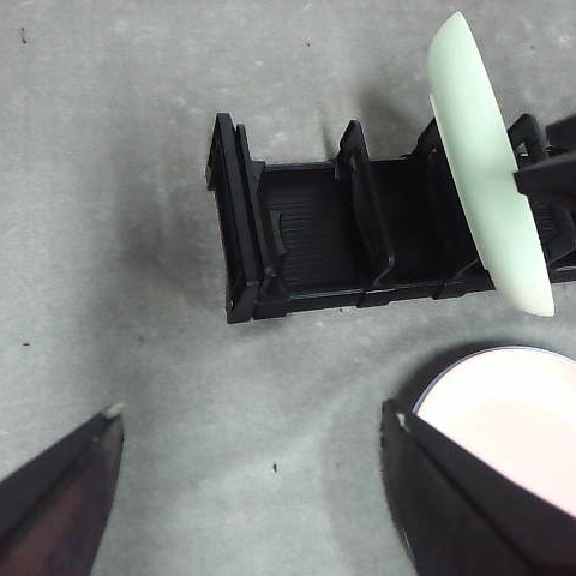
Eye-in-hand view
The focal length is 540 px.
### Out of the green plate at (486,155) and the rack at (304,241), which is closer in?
the green plate

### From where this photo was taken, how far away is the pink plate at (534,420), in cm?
40.1 cm

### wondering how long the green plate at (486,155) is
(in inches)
6.8 in

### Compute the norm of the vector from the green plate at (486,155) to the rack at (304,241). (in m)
0.159 m

